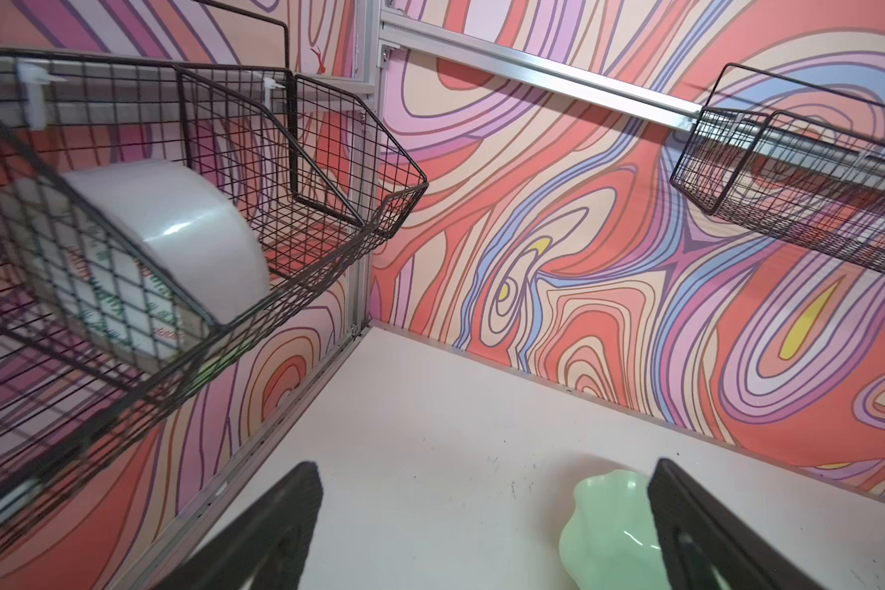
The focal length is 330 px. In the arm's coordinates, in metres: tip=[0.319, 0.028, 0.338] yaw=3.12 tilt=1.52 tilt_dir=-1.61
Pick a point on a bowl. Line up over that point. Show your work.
Bowl: pixel (609, 527)
Where the gripper would land: below the image
Gap right in the image ≈ 0.250 m
Gap up in the image ≈ 0.168 m
Image right, in the arm's axes = (cos(yaw), sin(yaw)) = (cos(3.12), sin(3.12)) = (-1.000, 0.022)
Image up, in the arm's axes = (-sin(yaw), cos(yaw)) = (-0.022, -1.000)
Move = gap right · image right + gap up · image up = 0.250 · (-1.000, 0.022) + 0.168 · (-0.022, -1.000) = (-0.254, -0.163) m
New position = tip + move = (0.319, 0.028) + (-0.254, -0.163) = (0.065, -0.135) m
Distance to move = √((-0.254)² + (-0.163)²) = 0.302 m
Already lined up (within 0.02 m)? 0.302 ≥ 0.02, so no
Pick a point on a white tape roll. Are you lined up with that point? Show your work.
White tape roll: pixel (154, 242)
Where the gripper would land: below the image
Gap right in the image ≈ -0.140 m
Gap up in the image ≈ 0.076 m
Image right, in the arm's axes = (cos(yaw), sin(yaw)) = (cos(3.12), sin(3.12)) = (-1.000, 0.022)
Image up, in the arm's axes = (-sin(yaw), cos(yaw)) = (-0.022, -1.000)
Move = gap right · image right + gap up · image up = -0.140 · (-1.000, 0.022) + 0.076 · (-0.022, -1.000) = (0.138, -0.079) m
New position = tip + move = (0.319, 0.028) + (0.138, -0.079) = (0.457, -0.051) m
Distance to move = √(0.138² + (-0.079)²) = 0.159 m
Lined up (within 0.02 m)? 0.159 ≥ 0.02, so no
